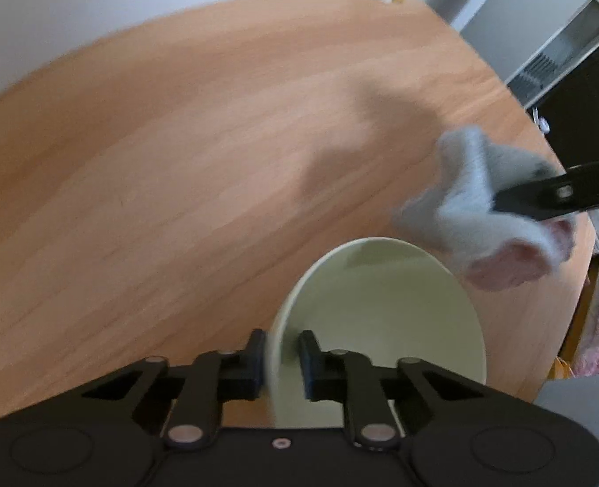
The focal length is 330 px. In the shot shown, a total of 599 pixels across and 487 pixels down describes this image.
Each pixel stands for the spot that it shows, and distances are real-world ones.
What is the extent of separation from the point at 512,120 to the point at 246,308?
39.0 cm

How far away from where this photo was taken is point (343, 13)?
0.30m

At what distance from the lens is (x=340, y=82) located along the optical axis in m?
0.26

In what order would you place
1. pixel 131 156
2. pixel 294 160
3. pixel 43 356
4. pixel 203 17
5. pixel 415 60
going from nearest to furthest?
pixel 43 356
pixel 131 156
pixel 294 160
pixel 203 17
pixel 415 60

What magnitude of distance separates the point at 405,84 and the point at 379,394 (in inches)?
11.71

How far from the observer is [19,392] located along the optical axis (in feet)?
0.39

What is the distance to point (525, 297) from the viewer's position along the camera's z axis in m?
0.24

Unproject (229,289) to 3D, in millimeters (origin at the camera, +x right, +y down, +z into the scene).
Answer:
(-38, 25, 178)

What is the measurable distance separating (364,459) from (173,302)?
14.1cm

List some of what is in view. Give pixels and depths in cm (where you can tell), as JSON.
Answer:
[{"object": "pale green bowl", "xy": [385, 307], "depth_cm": 16.4}, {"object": "round wooden table", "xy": [150, 166], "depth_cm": 18.6}, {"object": "white heater", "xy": [549, 37]}, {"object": "bunched grey-white cloth", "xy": [473, 201], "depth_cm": 14.2}]

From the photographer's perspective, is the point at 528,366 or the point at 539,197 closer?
the point at 539,197

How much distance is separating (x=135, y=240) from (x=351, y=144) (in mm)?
163

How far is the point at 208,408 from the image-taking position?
64 millimetres

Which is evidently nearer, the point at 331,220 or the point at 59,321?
the point at 59,321

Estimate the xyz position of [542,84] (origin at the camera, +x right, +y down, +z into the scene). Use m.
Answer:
(0.470, -0.306, 0.451)

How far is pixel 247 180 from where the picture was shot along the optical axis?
7.96 inches

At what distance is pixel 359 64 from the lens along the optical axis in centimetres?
27.4

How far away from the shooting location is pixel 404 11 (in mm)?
351
